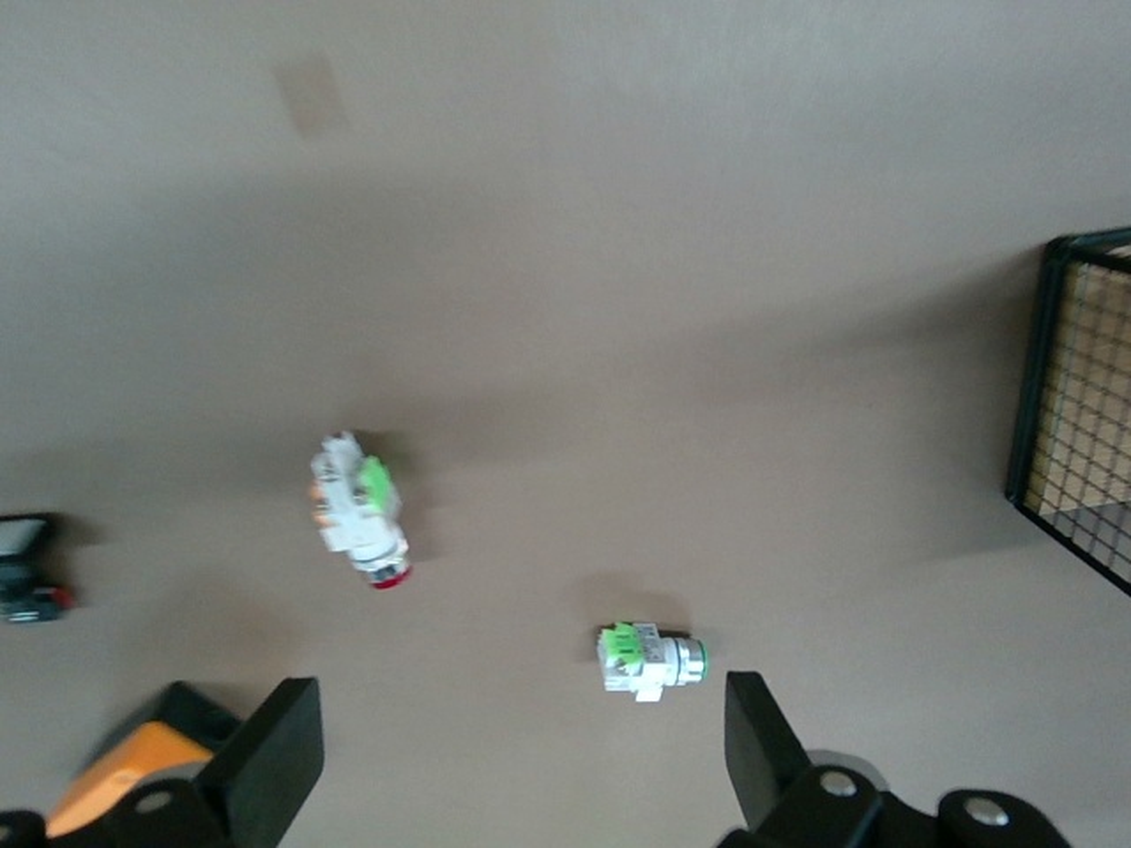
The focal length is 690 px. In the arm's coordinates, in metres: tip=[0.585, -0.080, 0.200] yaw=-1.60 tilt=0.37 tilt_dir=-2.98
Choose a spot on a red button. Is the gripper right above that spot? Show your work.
Red button: pixel (357, 511)
Spot straight below the gripper: (519, 380)
Error right in the picture ≈ -0.083 m
Error up in the picture ≈ -0.052 m
Picture right, in the arm's axes = (cos(yaw), sin(yaw)) = (cos(-1.60), sin(-1.60)) = (-0.029, -1.000)
Picture up, in the arm's axes = (-sin(yaw), cos(yaw)) = (1.000, -0.029)
Move = error right · picture right + error up · picture up = -0.083 · (-0.029, -1.000) + (-0.052) · (1.000, -0.029) = (-0.050, 0.085) m
Target = tip + move = (0.585, -0.080) + (-0.050, 0.085) = (0.535, 0.005) m
Length of the move = √((-0.050)² + 0.085²) = 0.099 m
Lined up (within 0.02 m)? 0.099 ≥ 0.02, so no
